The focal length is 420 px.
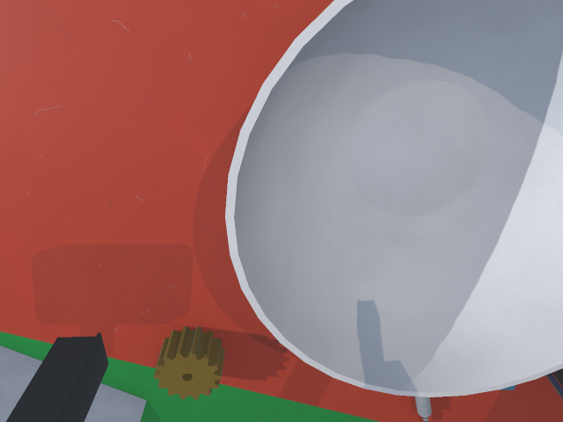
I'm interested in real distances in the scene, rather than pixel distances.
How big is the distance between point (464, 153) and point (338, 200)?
0.218 feet

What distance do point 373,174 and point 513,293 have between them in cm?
9.0

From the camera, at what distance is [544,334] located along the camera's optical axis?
19.0 centimetres

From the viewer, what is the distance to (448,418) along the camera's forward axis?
0.308 metres

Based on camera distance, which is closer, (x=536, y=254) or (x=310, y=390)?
(x=536, y=254)

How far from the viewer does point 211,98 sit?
19.7 centimetres

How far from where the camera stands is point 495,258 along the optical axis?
21.5 centimetres

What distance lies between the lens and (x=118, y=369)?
156.1 cm

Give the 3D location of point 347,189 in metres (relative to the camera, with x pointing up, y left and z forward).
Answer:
(0.011, -0.034, 0.215)

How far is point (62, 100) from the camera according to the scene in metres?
0.197

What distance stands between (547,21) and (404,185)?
9.1 cm

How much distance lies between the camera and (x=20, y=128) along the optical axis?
0.664 ft

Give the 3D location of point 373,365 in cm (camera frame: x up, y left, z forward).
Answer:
(-7.0, -4.2, 19.0)

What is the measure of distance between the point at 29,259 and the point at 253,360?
148 mm

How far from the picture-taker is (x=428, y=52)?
0.183m
